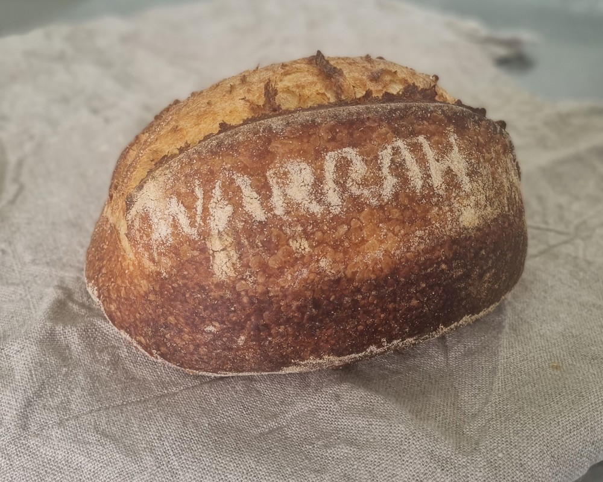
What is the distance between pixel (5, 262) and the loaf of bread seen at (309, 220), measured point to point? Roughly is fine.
Around 27 cm
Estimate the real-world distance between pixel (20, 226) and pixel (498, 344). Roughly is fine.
Around 36 cm
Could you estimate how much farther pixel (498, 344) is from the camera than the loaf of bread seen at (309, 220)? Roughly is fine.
Around 9 cm
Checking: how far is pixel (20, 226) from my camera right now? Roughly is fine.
Around 65 cm
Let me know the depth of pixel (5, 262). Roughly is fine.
Around 61 cm
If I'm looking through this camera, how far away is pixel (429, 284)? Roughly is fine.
Around 47 cm
